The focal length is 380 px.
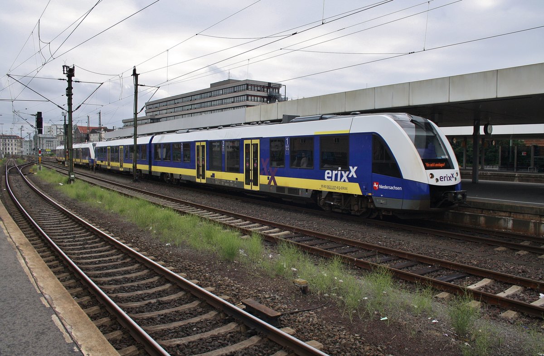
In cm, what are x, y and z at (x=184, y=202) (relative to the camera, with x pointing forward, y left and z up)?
(1523, 353, -97)

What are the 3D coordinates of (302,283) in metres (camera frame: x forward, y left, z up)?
(5.78, -0.46, -1.61)

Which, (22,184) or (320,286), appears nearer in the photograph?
(320,286)

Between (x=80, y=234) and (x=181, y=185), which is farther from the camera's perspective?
(x=181, y=185)

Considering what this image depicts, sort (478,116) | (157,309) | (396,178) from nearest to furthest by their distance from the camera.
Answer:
(157,309) → (396,178) → (478,116)

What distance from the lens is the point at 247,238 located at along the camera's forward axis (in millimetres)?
9352

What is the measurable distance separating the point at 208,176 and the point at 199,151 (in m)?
1.54

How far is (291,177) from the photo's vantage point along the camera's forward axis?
13.4 m

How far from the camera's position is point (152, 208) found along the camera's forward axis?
41.7ft

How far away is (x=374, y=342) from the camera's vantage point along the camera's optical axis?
430 cm

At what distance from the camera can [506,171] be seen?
1421 inches

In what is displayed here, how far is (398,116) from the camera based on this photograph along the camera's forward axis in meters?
10.4

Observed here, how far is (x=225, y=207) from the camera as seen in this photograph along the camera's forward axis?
14484mm

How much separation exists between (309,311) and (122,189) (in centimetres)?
1828

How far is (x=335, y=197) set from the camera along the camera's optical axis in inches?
480

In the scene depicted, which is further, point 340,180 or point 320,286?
point 340,180

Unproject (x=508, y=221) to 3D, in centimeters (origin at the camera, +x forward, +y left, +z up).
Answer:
(1110, -694, -126)

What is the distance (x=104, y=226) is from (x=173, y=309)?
7.02 metres

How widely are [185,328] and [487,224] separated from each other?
10.4 meters

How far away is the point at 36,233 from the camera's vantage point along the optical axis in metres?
10.3

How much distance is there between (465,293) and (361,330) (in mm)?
1996

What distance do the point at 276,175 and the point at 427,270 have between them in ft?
25.9

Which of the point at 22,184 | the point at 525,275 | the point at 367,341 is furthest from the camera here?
the point at 22,184
